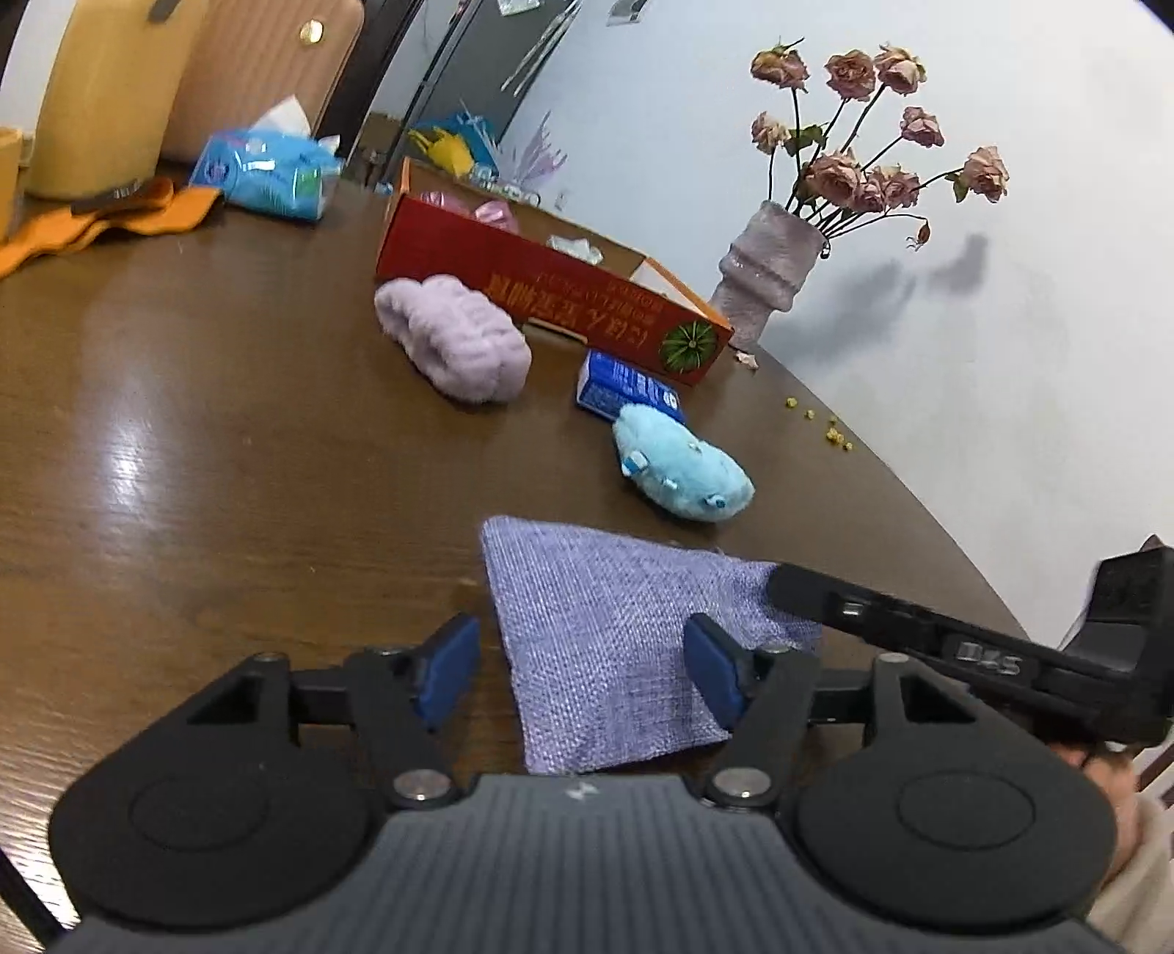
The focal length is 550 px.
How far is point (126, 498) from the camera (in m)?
0.139
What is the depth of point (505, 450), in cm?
28.0
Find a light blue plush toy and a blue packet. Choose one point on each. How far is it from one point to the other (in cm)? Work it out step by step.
Light blue plush toy: pixel (679, 472), depth ≈ 29.3 cm
Blue packet: pixel (263, 170), depth ≈ 35.3 cm
Difference across the image ≈ 42.3 cm
Depth difference = 35.3 - 29.3 = 6.0 cm
Distance = √(difference across the image² + depth difference²) = √(42.3² + 6.0²) = 42.7 cm
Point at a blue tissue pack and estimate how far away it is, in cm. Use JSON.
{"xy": [609, 382], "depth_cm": 36.1}
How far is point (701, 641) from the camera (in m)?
0.133
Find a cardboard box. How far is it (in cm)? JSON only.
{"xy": [625, 306], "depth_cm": 45.7}
